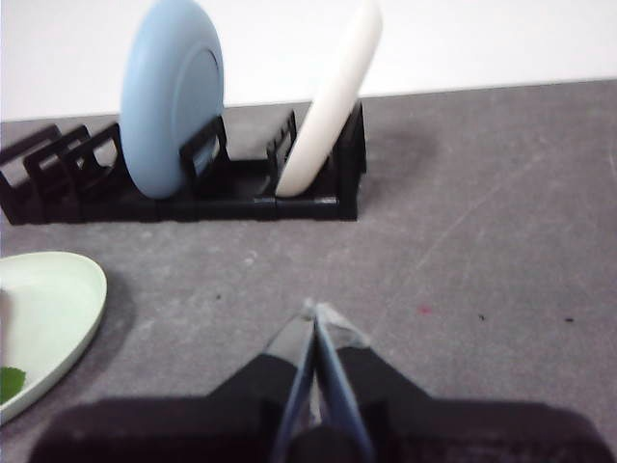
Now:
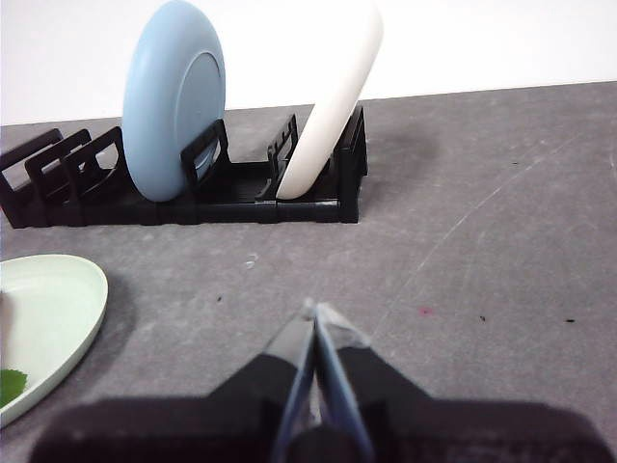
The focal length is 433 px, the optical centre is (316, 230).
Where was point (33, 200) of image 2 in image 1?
[31, 197]
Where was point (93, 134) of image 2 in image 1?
[92, 131]
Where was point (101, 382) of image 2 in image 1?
[100, 380]
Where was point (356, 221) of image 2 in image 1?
[355, 219]
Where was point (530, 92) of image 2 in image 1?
[530, 89]
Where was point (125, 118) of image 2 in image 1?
[123, 114]
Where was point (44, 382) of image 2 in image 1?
[43, 380]
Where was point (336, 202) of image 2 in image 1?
[335, 200]
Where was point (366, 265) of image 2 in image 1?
[366, 264]
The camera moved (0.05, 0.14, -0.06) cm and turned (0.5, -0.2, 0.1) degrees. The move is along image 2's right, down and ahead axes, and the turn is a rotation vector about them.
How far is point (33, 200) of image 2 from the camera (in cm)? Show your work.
Same point in image 1: (31, 197)
Lens distortion: small
With the camera's turn undone = (31, 197) rotated by (-0.5, 0.2, -0.1) degrees = (33, 201)
Parallax in y = 201 - 200 = 1 px, too small to triangulate
Depth by eye ~ 50.0 cm
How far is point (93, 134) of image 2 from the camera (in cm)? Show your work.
Same point in image 1: (92, 131)
Lens distortion: small
With the camera's turn undone = (92, 131) rotated by (-0.5, 0.2, -0.1) degrees = (94, 136)
Parallax in y = 136 - 134 = 2 px, too small to triangulate
Depth by eye ~ 78.6 cm
